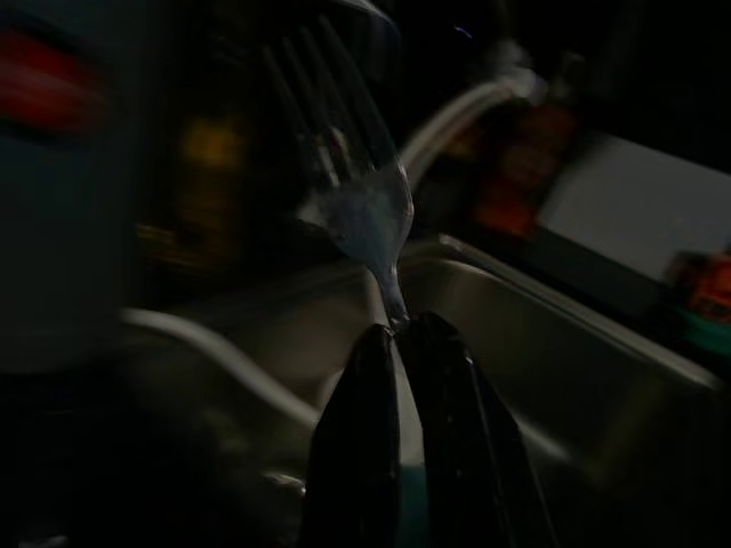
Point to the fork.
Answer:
(363, 204)

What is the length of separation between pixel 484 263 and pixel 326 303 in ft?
0.858

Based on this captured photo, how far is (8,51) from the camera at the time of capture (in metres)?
0.156

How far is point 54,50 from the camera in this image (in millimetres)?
163

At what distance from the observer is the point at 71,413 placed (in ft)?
0.736

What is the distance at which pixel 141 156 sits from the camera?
0.207 m

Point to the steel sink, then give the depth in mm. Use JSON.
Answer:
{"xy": [537, 309], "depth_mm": 588}

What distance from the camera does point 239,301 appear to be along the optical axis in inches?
14.65

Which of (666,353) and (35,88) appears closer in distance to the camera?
(35,88)

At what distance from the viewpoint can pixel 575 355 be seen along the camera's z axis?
0.574 metres

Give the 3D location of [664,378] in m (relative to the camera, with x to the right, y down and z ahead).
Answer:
(0.335, 0.121, 0.523)

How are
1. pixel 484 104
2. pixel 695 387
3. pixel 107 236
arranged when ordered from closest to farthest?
pixel 107 236
pixel 484 104
pixel 695 387

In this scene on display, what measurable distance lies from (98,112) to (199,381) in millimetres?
200

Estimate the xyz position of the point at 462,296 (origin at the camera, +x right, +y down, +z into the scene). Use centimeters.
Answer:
(12.1, 3.1, 61.7)

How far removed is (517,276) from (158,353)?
1.469 ft

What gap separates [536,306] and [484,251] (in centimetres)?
10.0

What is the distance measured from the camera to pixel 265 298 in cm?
39.3

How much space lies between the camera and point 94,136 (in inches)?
7.30

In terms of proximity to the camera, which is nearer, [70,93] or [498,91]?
[70,93]
